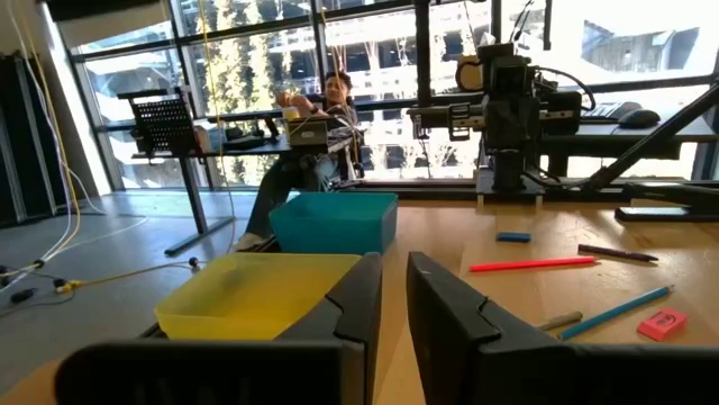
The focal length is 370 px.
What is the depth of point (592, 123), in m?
1.07
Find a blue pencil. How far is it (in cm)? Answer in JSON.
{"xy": [657, 293], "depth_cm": 40.2}
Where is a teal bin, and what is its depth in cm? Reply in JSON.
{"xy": [328, 223], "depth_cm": 55.8}
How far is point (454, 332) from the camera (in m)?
0.06
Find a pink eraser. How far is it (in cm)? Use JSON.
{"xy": [667, 321], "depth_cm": 35.4}
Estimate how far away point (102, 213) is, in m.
4.16
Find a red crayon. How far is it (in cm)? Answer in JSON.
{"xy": [588, 259], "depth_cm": 48.5}
